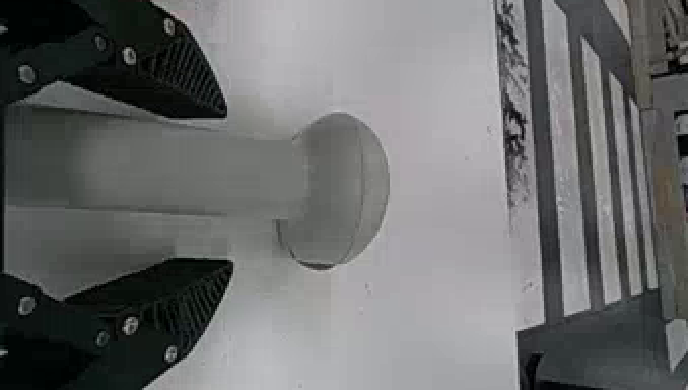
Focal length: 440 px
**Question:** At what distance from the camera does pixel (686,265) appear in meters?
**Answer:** 5.9

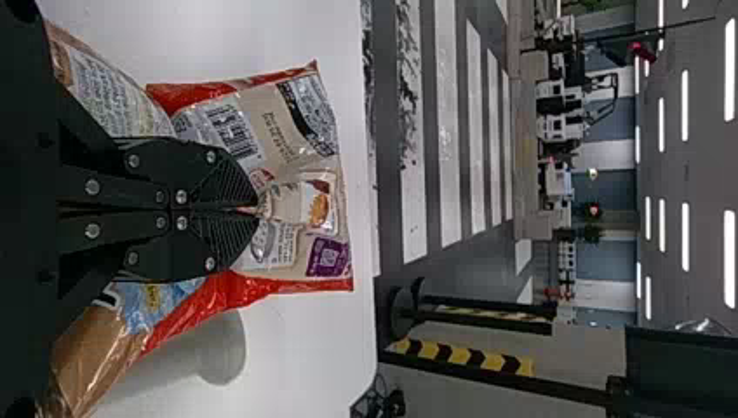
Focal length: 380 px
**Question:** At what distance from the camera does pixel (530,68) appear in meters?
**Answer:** 6.1

